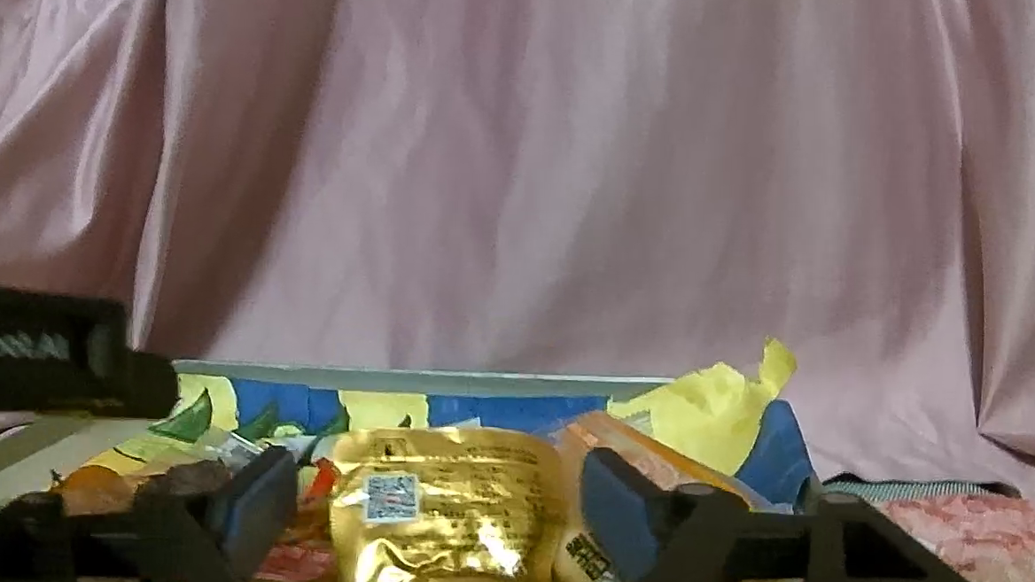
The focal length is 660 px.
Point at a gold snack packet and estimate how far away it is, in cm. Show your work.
Location: (447, 523)
Edges: (330, 533), (558, 533)
Span in the image = 558 - 330 = 228 px
Physical span: about 5.6 cm
Distance = focal length * physical span / span in the image = 660 * 5.6 / 228 = 16.2 cm
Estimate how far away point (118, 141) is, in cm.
37.2
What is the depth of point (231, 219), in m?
0.465
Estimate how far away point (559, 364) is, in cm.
41.8
